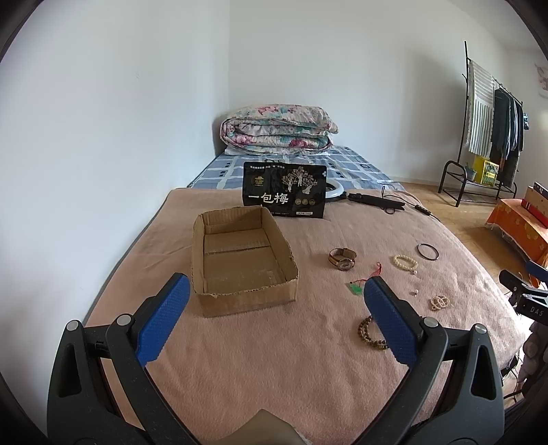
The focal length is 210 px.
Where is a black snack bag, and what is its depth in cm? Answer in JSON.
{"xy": [284, 190], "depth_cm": 58.8}
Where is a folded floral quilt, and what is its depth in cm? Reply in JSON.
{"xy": [277, 128], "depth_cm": 123.7}
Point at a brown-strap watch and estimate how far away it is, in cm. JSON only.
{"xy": [342, 259], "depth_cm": 41.3}
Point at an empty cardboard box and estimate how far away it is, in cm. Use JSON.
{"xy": [239, 260], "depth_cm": 43.5}
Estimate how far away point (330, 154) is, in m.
1.416
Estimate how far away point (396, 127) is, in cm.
163.5
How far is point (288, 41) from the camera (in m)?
1.298
